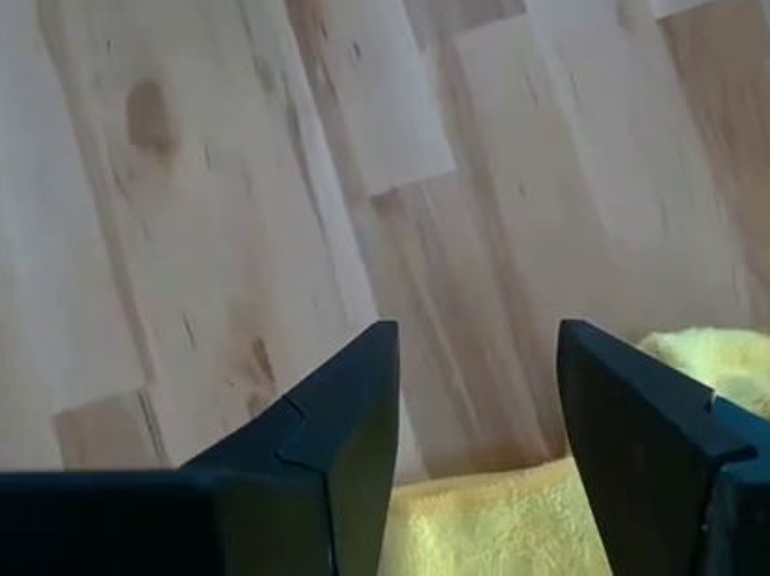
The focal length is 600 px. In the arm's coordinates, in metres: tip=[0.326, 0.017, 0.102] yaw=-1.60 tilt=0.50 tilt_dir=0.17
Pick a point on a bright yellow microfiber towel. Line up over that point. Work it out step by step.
Bright yellow microfiber towel: pixel (490, 523)
Going straight down, the gripper lands at: (493, 332)
Offset right in the picture: about -0.002 m
Offset up in the picture: about -0.061 m
Picture right, in the arm's axes = (cos(yaw), sin(yaw)) = (cos(-1.60), sin(-1.60)) = (-0.029, -1.000)
Picture up, in the arm's axes = (-sin(yaw), cos(yaw)) = (1.000, -0.029)
Move = offset right * picture right + offset up * picture up = -0.002 * (-0.029, -1.000) + (-0.061) * (1.000, -0.029) = (-0.061, 0.004) m
New position = tip + move = (0.326, 0.017) + (-0.061, 0.004) = (0.265, 0.021) m
Length of the move = sqrt((-0.061)^2 + 0.004^2) = 0.061 m
Lined up before the move (within 0.02 m)? 0.061 >= 0.02, so no
